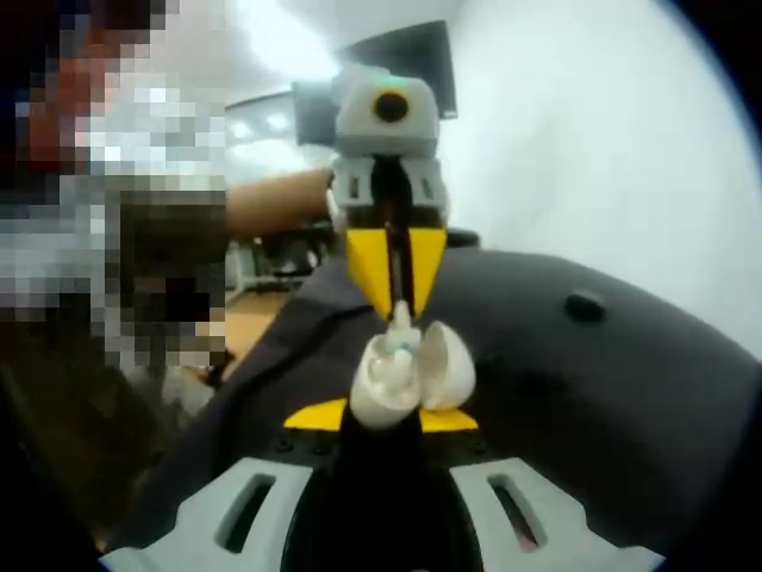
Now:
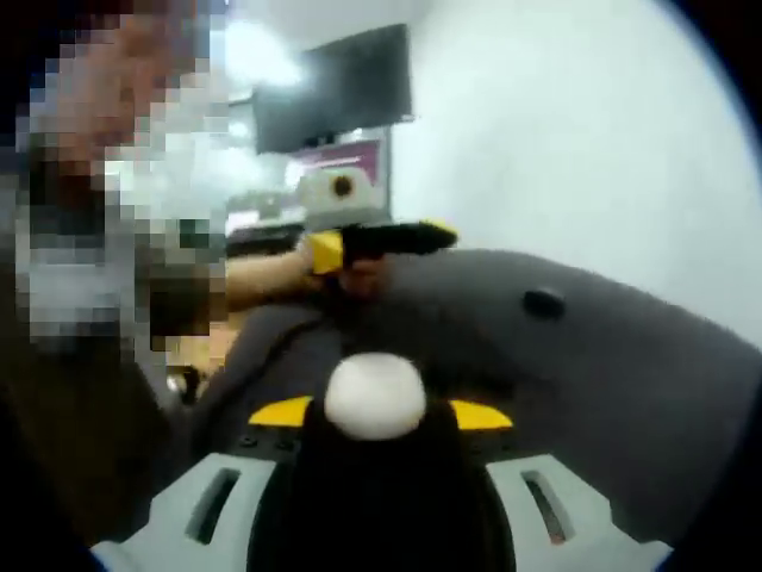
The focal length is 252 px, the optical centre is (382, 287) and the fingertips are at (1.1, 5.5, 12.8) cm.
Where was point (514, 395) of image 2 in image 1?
[552, 402]
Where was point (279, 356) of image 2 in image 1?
[312, 349]
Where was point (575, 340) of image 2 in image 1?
[615, 348]
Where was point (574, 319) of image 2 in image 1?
[615, 327]
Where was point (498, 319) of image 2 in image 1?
[540, 322]
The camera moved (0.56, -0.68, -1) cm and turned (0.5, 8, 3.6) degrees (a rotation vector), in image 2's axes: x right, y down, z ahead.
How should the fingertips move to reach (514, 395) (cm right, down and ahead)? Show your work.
Same point in image 1: (552, 402)
Lens distortion: too large to triangulate
Depth ~ 13.5 cm
Right of the camera ~ 8.5 cm
Down from the camera ~ 6.9 cm
Offset = (right, down, depth) - fingertips = (8.5, 6.9, 13.5) - (1.1, 5.5, 12.8) = (7.4, 1.4, 0.7) cm
Would the fingertips close on that exact spot? no
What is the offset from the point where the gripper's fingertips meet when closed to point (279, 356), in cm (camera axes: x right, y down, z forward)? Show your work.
Same point in image 1: (312, 349)
Lens distortion: small
Without the rotation = (312, 349) rotated by (-0.5, -8, -3.6) degrees = (277, 360)
Parallax in y = 360 - 356 = 4 px, too small to triangulate
Depth ~ 19.6 cm
Right of the camera ~ -8.8 cm
Down from the camera ~ 5.9 cm
Offset = (right, down, depth) - fingertips = (-8.8, 5.9, 19.6) - (1.1, 5.5, 12.8) = (-9.9, 0.4, 6.8) cm
Would the fingertips close on that exact spot? no
